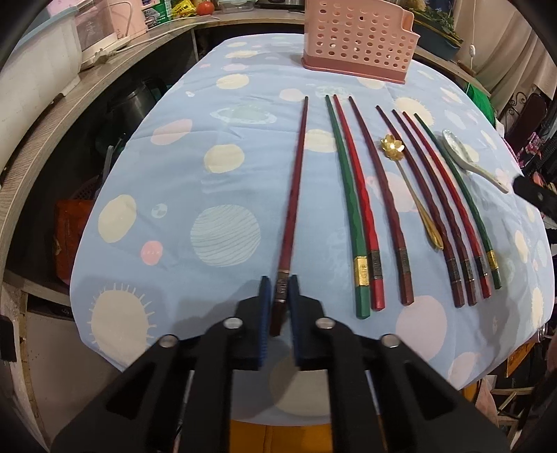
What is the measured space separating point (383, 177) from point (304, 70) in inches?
8.72

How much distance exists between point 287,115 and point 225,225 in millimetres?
135

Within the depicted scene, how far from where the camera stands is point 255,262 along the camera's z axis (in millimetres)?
134

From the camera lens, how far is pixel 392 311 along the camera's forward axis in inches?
4.67

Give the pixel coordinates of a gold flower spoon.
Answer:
(392, 146)

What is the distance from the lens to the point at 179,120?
0.203m

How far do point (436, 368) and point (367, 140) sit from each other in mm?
209

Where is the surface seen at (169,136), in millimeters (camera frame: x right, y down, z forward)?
(-115, -93, 189)

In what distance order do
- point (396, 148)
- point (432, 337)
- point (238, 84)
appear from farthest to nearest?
point (238, 84)
point (396, 148)
point (432, 337)

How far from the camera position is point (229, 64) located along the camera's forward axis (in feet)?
0.908

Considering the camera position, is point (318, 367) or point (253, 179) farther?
point (253, 179)

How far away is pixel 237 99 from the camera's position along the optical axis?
0.217 meters

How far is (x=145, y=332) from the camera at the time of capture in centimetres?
10.9

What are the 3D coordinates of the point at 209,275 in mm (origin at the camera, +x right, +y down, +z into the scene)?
(-45, 32, 130)

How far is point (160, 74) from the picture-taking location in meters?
0.488

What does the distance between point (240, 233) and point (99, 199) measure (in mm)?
156

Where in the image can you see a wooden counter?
[70,105]

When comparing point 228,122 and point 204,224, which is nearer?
point 204,224

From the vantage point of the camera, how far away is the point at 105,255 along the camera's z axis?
13.2 centimetres

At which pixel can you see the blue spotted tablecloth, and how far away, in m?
(226,195), 0.156 m
